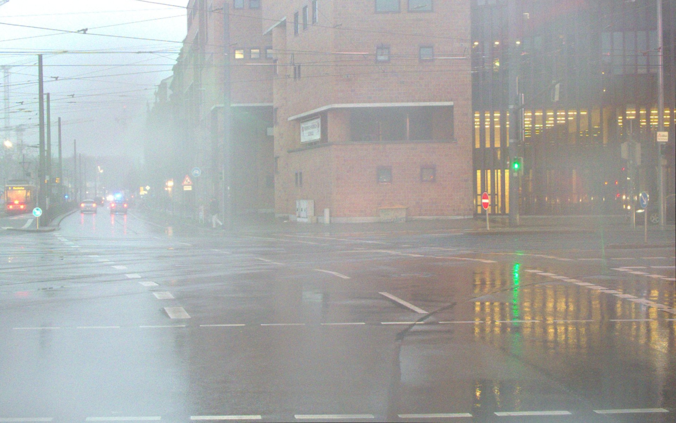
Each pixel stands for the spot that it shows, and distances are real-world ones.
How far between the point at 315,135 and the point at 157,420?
66.4 m

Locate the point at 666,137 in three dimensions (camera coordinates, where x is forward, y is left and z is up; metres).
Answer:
(41.58, -11.40, 2.39)

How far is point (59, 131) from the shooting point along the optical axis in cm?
5708

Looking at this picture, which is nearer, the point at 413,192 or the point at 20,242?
the point at 20,242

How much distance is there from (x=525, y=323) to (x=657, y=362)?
29183 mm

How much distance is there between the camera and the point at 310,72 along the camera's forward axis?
247 ft

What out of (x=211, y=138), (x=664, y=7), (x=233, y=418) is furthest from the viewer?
(x=211, y=138)

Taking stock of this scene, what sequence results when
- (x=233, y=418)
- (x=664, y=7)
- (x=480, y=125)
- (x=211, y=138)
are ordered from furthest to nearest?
(x=211, y=138)
(x=480, y=125)
(x=664, y=7)
(x=233, y=418)

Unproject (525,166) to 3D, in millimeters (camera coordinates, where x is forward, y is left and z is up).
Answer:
(58294, -9167, 1948)

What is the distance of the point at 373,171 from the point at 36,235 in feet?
62.9

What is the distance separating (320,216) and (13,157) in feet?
65.5

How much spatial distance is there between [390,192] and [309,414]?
5856 centimetres

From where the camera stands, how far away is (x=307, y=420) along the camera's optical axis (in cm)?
800

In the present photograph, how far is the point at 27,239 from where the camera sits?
5720 cm

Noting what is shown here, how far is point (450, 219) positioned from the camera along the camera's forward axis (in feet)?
217

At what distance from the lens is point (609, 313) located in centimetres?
4229

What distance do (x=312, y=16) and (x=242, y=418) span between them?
221ft

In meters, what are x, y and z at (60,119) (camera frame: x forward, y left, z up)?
(57.09, 13.03, 4.12)

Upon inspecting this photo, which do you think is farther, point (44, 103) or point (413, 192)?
point (413, 192)

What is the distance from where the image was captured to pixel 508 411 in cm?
841

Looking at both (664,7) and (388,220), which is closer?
(664,7)

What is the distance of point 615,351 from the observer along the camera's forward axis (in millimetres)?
42306

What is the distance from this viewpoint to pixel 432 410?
8695 millimetres
